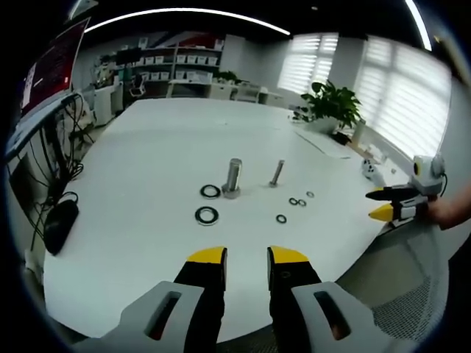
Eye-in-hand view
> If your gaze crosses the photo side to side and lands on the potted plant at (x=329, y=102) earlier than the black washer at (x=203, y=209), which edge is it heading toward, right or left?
Left.
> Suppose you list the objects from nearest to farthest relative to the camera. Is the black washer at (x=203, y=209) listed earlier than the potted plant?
Yes.
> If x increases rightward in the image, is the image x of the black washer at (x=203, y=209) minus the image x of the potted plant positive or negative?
Negative.
